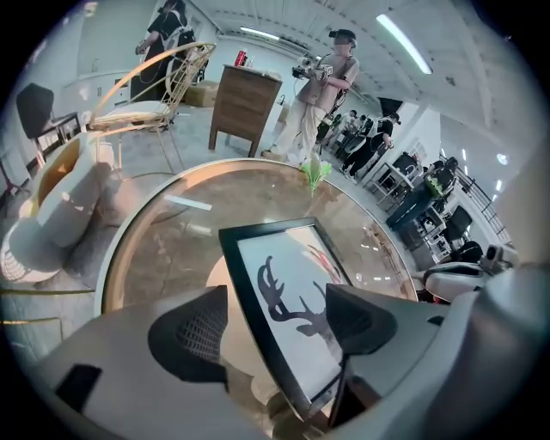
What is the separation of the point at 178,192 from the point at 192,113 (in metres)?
2.773

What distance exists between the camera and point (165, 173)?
71.3 centimetres

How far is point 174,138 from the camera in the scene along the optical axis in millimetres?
1002

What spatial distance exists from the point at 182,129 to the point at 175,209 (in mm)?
1792

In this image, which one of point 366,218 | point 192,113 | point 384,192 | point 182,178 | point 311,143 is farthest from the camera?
point 384,192

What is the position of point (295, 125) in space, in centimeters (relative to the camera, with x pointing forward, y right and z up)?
(118.6, 20.2, 102.4)

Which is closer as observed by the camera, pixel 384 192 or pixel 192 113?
pixel 192 113

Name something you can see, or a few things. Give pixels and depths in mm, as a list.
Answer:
- wooden cabinet (244,103): 802 mm
- green flower sprig (314,171): 309 mm

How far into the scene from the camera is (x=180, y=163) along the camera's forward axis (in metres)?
0.818

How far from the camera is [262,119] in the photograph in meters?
0.915

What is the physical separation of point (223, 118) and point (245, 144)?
55.2 cm

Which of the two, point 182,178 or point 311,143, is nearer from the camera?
point 182,178

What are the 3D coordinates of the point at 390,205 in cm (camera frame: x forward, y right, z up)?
(235.6, 256.3, 35.4)

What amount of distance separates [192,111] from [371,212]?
3667 mm

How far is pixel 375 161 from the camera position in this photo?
2.563 meters

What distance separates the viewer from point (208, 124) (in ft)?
5.002

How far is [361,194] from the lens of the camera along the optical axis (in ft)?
6.971

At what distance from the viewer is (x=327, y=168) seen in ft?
1.089
